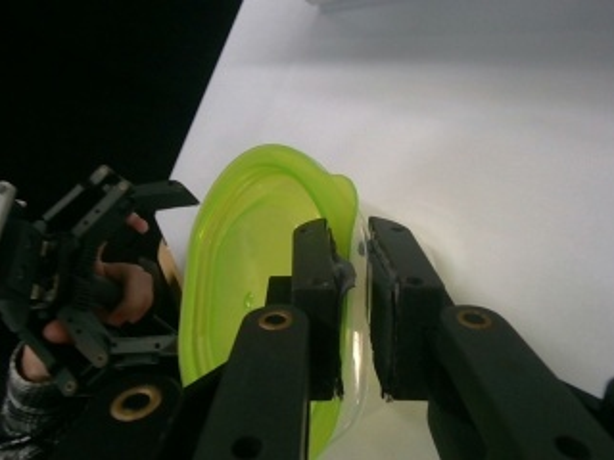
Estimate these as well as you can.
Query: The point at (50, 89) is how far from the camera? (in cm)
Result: Around 95.7 cm.
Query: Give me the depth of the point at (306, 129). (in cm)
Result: 27.0 cm, roughly.
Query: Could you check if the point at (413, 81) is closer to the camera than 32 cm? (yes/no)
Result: yes
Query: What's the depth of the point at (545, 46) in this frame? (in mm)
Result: Roughly 147 mm from the viewpoint.
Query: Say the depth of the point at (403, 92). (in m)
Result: 0.202 m, roughly.
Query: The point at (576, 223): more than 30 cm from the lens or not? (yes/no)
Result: no
